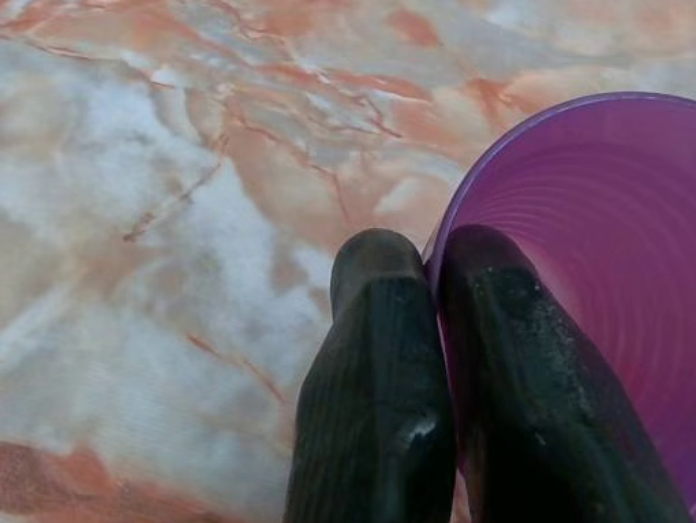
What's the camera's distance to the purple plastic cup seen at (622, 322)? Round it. It's roughly 14 centimeters from the lens.
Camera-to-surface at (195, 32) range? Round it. 24 centimeters from the camera.
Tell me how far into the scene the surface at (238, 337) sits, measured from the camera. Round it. Roughly 18 centimeters from the viewpoint.
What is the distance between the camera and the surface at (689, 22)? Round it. About 29 centimeters.
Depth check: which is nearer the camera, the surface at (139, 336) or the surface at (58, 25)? The surface at (139, 336) is nearer.
